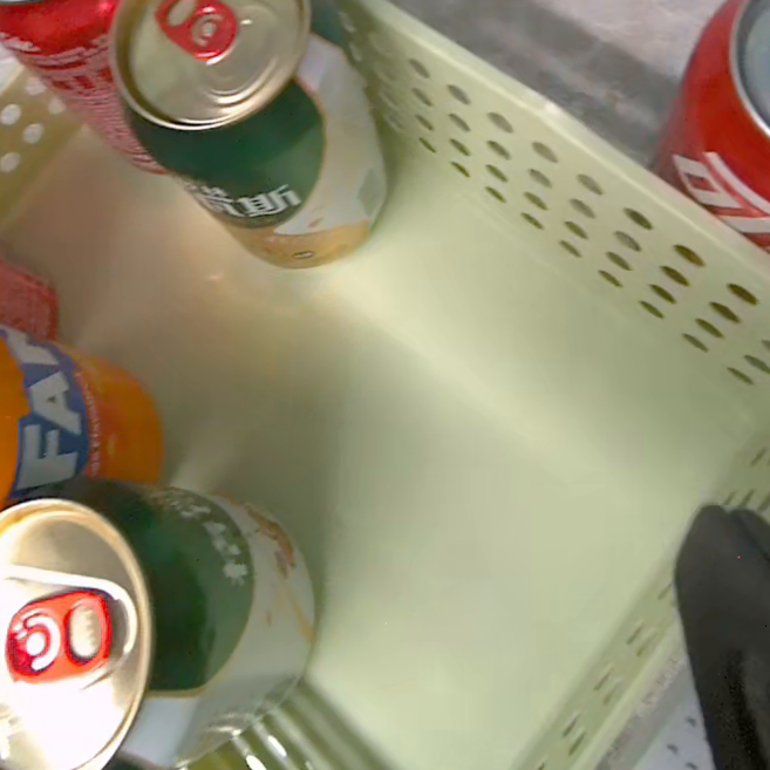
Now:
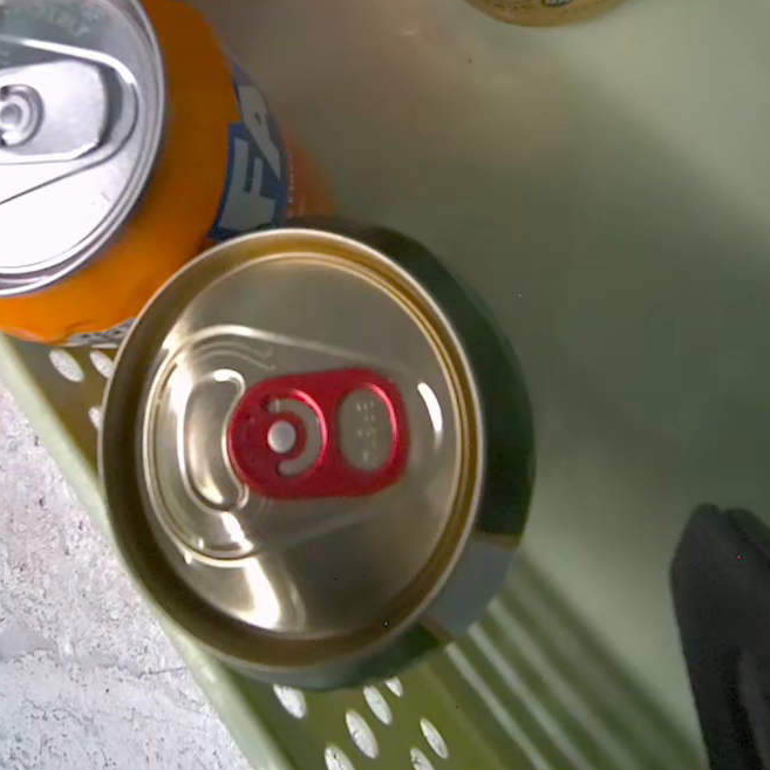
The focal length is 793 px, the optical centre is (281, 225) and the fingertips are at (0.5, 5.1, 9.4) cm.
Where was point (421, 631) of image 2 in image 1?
[127, 765]
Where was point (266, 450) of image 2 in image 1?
[26, 652]
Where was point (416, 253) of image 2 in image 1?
[124, 500]
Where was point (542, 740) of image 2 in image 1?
out of view
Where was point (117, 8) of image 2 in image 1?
out of view
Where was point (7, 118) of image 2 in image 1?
out of view
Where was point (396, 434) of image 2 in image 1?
[105, 630]
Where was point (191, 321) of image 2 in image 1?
out of view
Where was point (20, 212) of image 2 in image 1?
out of view
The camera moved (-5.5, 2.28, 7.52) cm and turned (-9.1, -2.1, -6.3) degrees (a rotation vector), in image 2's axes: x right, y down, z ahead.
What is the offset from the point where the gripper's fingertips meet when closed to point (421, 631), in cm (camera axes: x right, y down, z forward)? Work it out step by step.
In image 1: (127, 765)
Lens distortion: small
Corrected for the turn = (127, 765) rotated by (9.1, 2.1, 6.3) degrees = (122, 578)
Parallax in x = 122 - 421 = -299 px
Pixels from centre = 122 - 281 = -159 px
Depth = (focal length × move right - pixels from centre × move ahead) / parallax = (793 × (-5.5) - (-159) × 7.52) / (-299) = (-4361.5 - (-1195.68)) / (-299) = -3165.82 / (-299) = 10.6 cm
Right of the camera ≈ 1.9 cm
Down from the camera ≈ 5.1 cm
From the fingertips = (right, down, depth) - fingertips = (1.9, 5.1, 10.6) - (0.5, 5.1, 9.4) = (1.4, 0.0, 1.2) cm
Between the fingers? maybe
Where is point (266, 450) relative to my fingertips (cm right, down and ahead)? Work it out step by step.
In image 1: (26, 652)
Lens distortion: small
Corrected for the turn = (26, 652) rotated by (9.1, 2.1, 6.3) degrees = (38, 472)
Parallax in x = 38 - 266 = -228 px
Pixels from centre = 38 - 281 = -243 px
Depth = (focal length × move right - pixels from centre × move ahead) / parallax = (793 × (-5.5) - (-243) × 7.52) / (-228) = (-4361.5 - (-1827.36)) / (-228) = -2534.14 / (-228) = 11.1 cm
Right of the camera ≈ -0.2 cm
Down from the camera ≈ 2.9 cm
From the fingertips = (right, down, depth) - fingertips = (-0.2, 2.9, 11.1) - (0.5, 5.1, 9.4) = (-0.7, -2.2, 1.7) cm
Between the fingers? no
